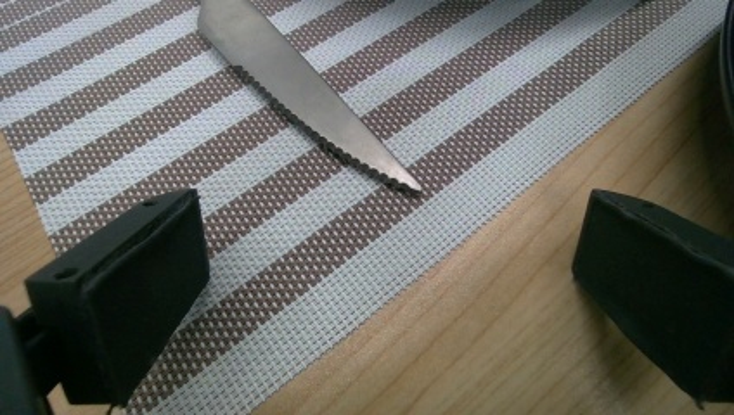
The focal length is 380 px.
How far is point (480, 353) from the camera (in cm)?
8.8
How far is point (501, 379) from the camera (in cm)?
8.5
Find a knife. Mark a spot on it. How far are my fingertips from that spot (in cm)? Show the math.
Where the fingertips would meet: pixel (401, 229), depth ≈ 11.2 cm
Knife: pixel (302, 92), depth ≈ 11.6 cm
Forward = object depth − fingertip depth = 11.6 − 11.2 = 0.4 cm
Right of the fingertips ≈ -3.0 cm
Down from the fingertips ≈ -4.2 cm
Total distance = √(forward² + right² + down²) = √(0.4² + (-3.0)² + (-4.2)²) = 5.2 cm
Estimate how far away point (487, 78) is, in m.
0.121
